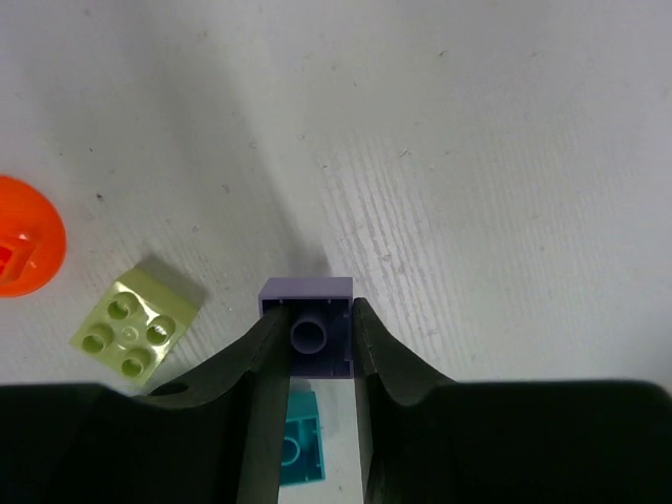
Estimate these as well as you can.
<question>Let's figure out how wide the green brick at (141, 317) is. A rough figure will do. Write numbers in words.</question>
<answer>Three centimetres</answer>
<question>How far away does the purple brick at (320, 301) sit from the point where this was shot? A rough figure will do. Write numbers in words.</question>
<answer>Fourteen centimetres</answer>
